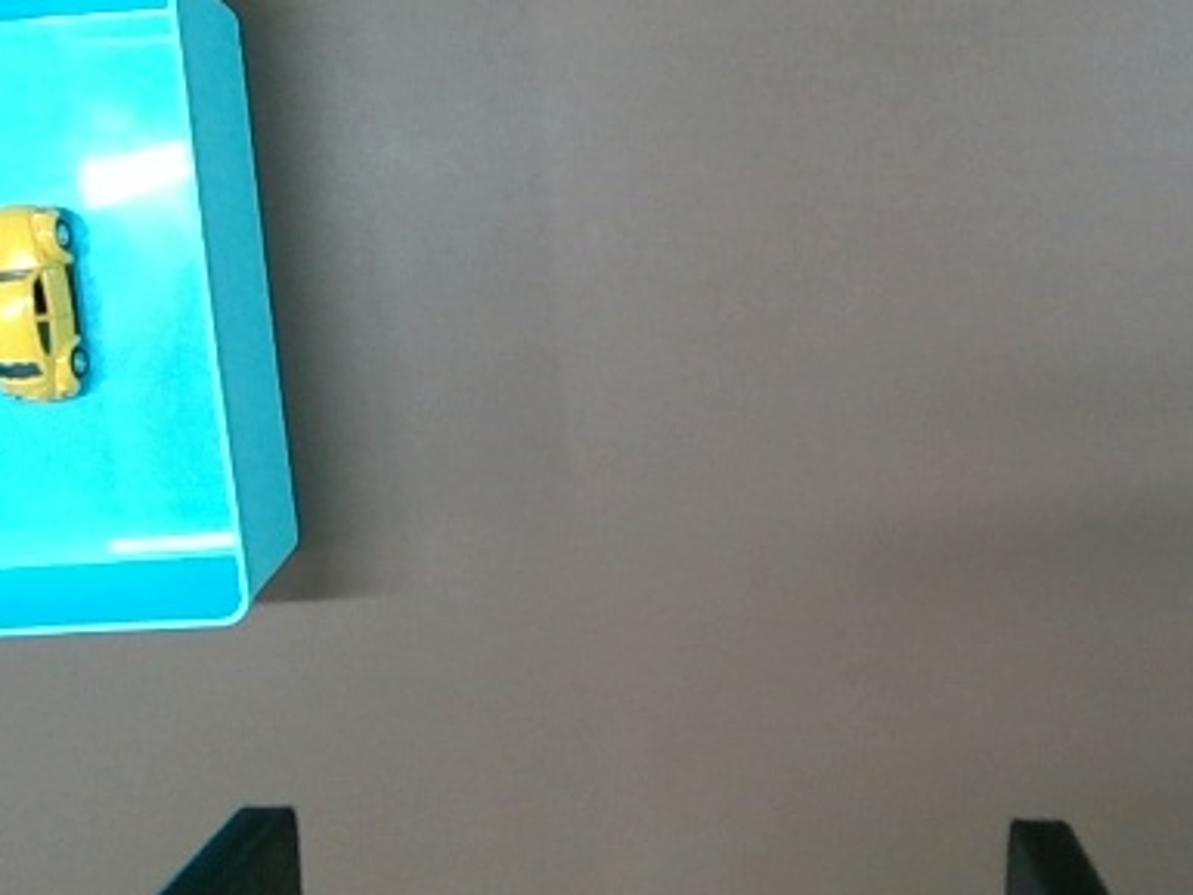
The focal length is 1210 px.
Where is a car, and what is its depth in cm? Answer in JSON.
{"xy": [23, 301], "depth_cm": 62.2}
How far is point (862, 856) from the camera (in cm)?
71.6
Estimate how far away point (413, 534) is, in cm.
68.0
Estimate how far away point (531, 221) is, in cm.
65.2
